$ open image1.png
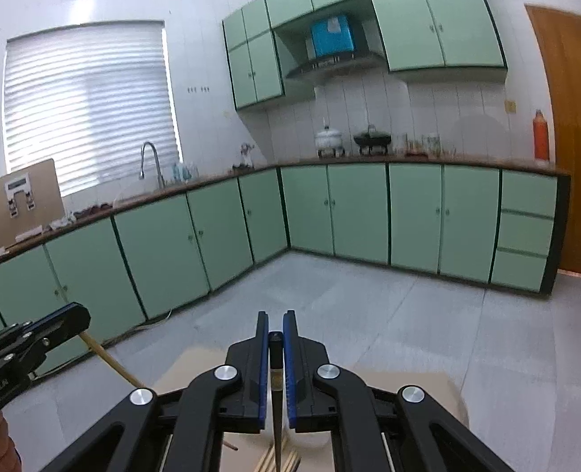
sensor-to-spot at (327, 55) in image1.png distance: 167 cm.
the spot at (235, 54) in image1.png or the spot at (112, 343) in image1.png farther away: The spot at (235, 54) in image1.png.
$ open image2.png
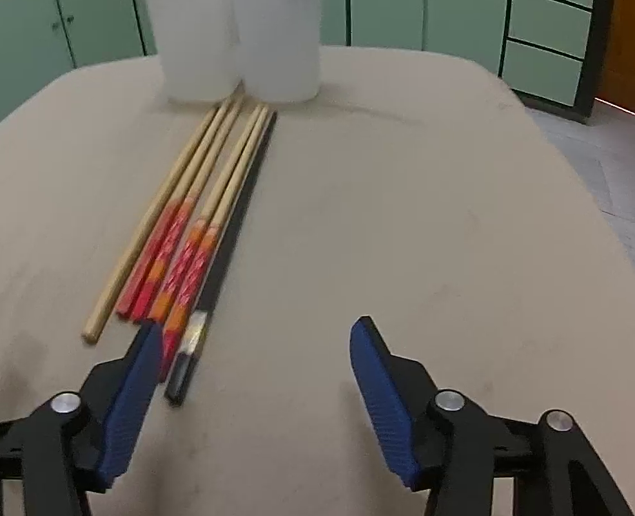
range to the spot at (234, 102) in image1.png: 247 cm.
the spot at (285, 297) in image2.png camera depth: 18 cm.
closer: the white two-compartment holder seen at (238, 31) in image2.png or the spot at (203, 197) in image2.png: The spot at (203, 197) in image2.png.
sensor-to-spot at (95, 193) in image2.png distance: 23 cm.
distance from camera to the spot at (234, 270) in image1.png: 199 cm.
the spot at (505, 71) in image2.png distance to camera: 148 cm.
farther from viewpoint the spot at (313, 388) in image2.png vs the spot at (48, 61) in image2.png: The spot at (48, 61) in image2.png.
